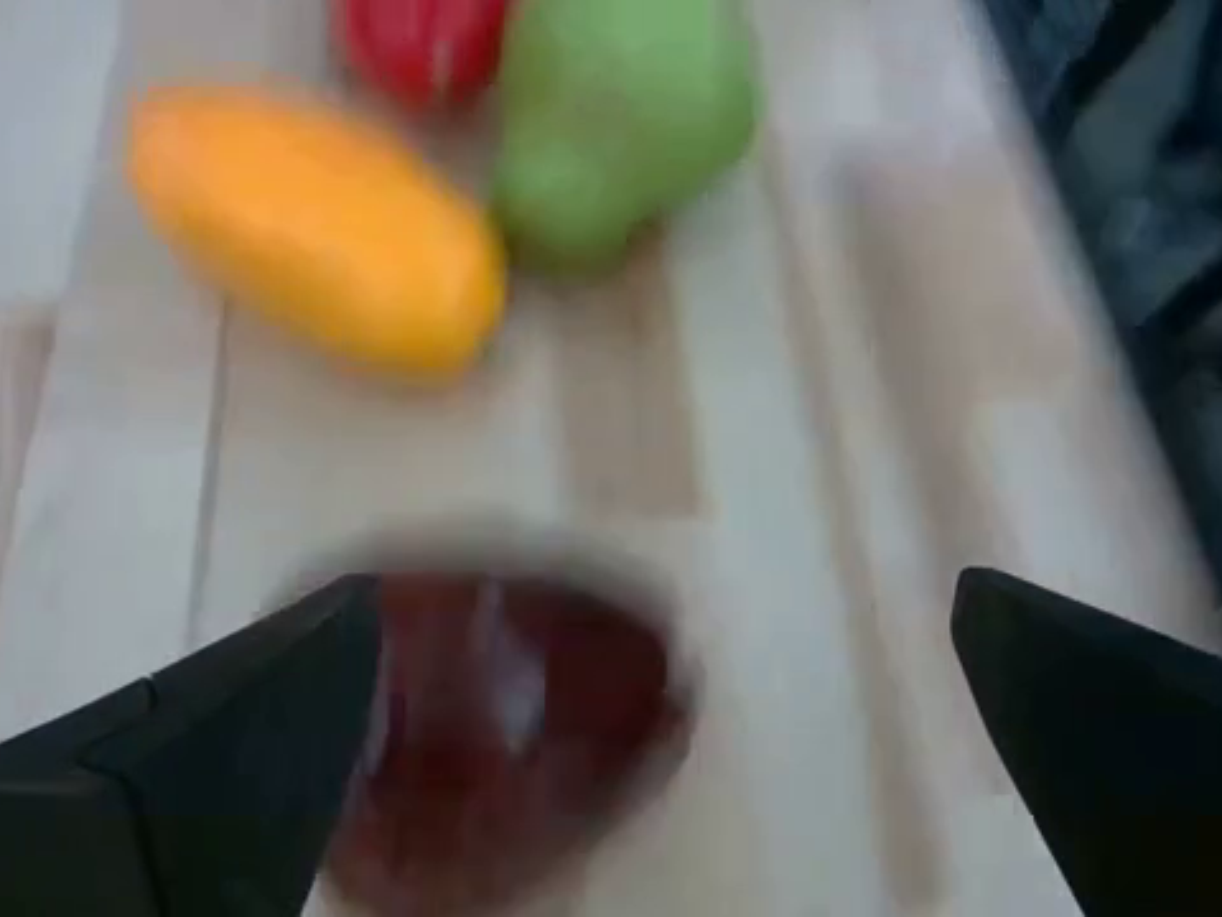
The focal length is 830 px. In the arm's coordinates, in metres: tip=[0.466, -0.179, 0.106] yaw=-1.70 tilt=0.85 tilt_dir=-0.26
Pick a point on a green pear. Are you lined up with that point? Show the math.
Green pear: at (627, 72)
Going straight down, the gripper lands at: (599, 711)
Gap right in the image: about 0.002 m
Gap up in the image: about 0.153 m
Image right, in the arm's axes = (cos(yaw), sin(yaw)) = (cos(-1.70), sin(-1.70)) = (-0.129, -0.992)
Image up, in the arm's axes = (-sin(yaw), cos(yaw)) = (0.992, -0.129)
Move = gap right * image right + gap up * image up = 0.002 * (-0.129, -0.992) + 0.153 * (0.992, -0.129) = (0.152, -0.022) m
Goal = tip + move = (0.466, -0.179) + (0.152, -0.022) = (0.618, -0.201) m
Distance to move = sqrt(0.152^2 + (-0.022)^2) = 0.154 m
Lined up (within 0.02 m)? 0.154 >= 0.02, so no
